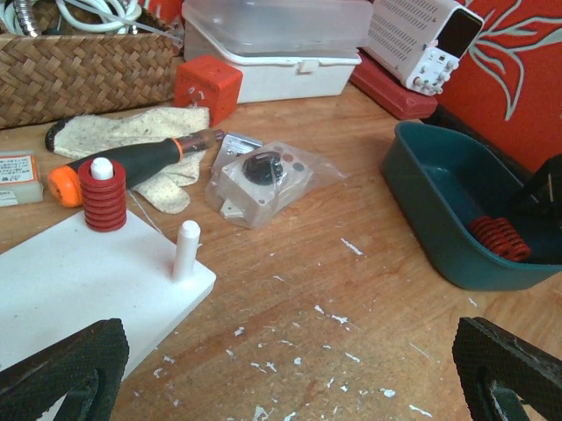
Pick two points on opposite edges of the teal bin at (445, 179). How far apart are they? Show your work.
Real size: about 23.3 cm
Edges: (395, 129), (531, 286)
Size in the image = sqrt((531 - 395)^2 + (286 - 129)^2) = 208 px
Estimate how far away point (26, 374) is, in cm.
6.3
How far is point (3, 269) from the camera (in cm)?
22.3
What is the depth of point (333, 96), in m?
0.611
